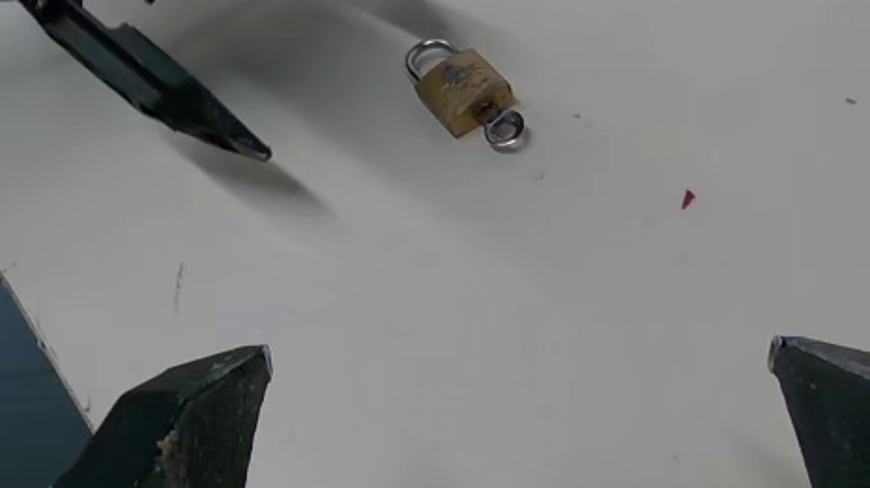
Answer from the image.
Width-wise, the brass padlock comes in at 0.023 m.
